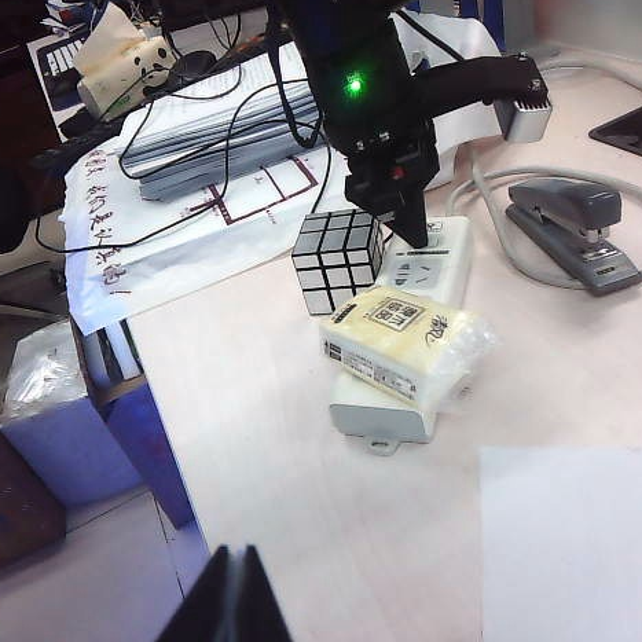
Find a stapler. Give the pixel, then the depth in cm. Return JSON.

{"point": [575, 228], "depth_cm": 42.7}

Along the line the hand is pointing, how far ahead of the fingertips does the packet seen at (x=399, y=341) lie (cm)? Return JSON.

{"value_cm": 21.7}

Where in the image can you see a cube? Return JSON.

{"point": [337, 260]}

